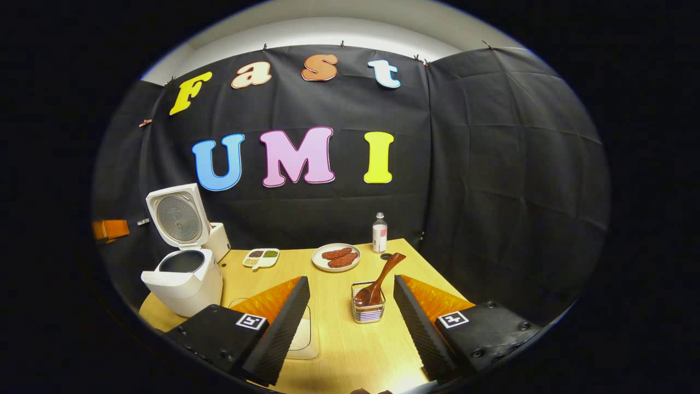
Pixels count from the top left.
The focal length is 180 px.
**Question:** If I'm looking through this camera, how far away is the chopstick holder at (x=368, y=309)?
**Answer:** 0.338 metres.

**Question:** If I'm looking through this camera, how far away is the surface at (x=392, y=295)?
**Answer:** 0.457 metres.

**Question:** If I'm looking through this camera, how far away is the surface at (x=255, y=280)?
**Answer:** 0.516 metres.

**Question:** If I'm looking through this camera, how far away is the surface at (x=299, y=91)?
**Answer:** 0.706 metres.

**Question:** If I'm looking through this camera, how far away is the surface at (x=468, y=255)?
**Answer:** 0.748 metres.

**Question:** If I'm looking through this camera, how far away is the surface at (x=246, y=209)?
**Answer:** 0.774 metres.

